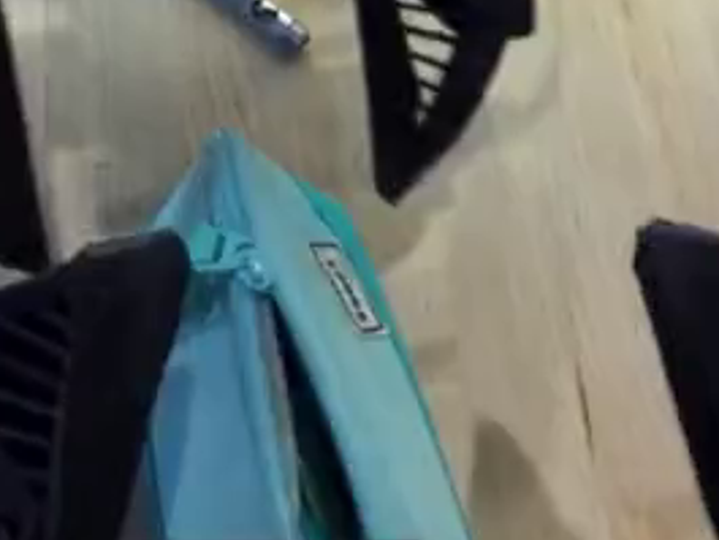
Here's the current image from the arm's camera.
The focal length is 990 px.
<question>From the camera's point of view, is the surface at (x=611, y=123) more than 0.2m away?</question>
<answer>yes</answer>
